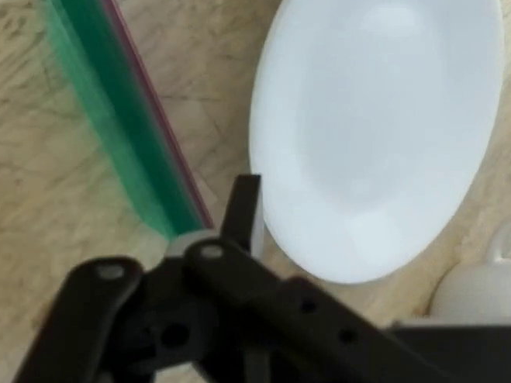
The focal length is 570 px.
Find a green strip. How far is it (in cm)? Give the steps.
Position in the image: (81, 36)
Edges: (60, 60), (114, 36)
Size in the image = √((114 − 60)² + (60 − 36)²) = 59 px
Actual size ≈ 1.9 cm
Depth = focal length × actual size ÷ size in the image = 570 × 1.9 ÷ 59 = 18.4 cm
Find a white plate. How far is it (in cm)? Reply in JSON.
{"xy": [378, 88], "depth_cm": 27.6}
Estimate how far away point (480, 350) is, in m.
0.090
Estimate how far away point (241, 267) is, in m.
0.110
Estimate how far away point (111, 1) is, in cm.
18.7
